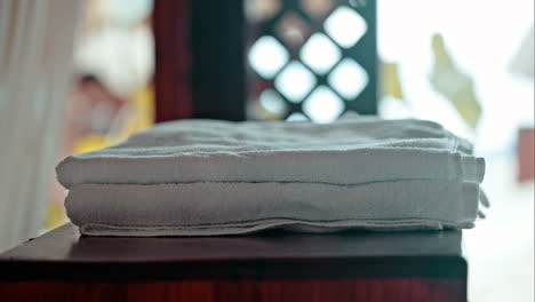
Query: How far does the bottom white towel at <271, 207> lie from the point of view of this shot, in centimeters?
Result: 88.0 centimeters
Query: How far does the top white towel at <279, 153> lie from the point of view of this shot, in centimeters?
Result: 88.5 centimeters
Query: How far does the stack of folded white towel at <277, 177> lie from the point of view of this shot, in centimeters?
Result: 88.2 centimeters
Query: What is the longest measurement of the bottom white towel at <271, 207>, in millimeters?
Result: 346 millimeters
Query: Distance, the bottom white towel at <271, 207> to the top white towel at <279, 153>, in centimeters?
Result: 4.6 centimeters
